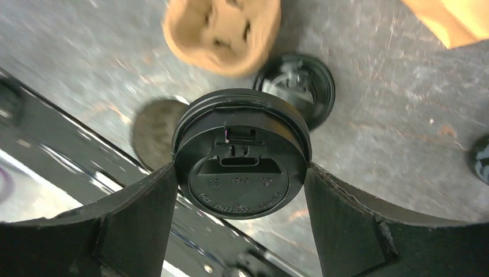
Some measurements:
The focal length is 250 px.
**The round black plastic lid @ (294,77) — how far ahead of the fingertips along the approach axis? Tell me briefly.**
15.4 cm.

